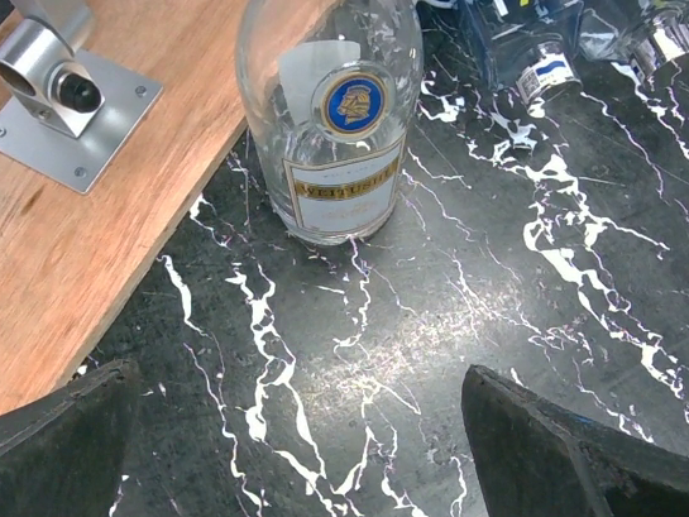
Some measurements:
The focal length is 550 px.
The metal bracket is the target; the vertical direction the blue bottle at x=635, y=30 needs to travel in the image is down.
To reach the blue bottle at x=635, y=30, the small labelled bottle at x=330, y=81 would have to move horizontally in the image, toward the right.
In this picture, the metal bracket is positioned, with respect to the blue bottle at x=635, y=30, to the left.
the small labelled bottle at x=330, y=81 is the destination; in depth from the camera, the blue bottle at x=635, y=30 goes closer
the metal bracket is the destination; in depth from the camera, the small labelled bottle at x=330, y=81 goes farther
